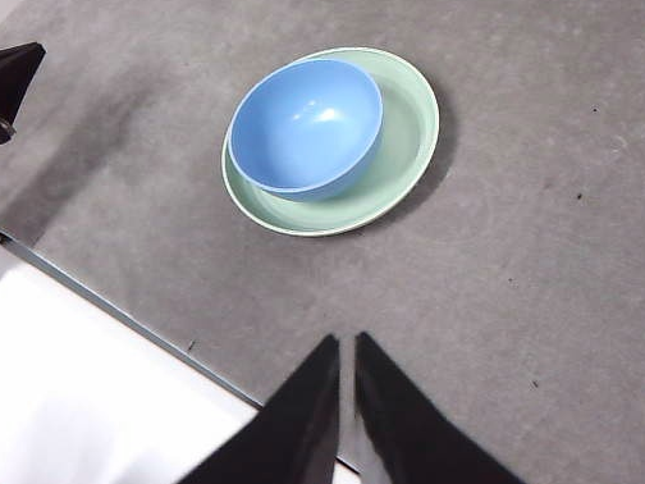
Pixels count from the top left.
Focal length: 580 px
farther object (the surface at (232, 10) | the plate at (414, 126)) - The surface at (232, 10)
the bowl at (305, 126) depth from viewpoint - 526 millimeters
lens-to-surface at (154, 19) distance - 682 millimeters
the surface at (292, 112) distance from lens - 523 millimeters
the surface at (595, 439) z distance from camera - 365 millimeters
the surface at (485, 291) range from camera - 424 millimeters
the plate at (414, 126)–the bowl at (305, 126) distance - 100 millimeters
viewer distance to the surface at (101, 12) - 719 millimeters
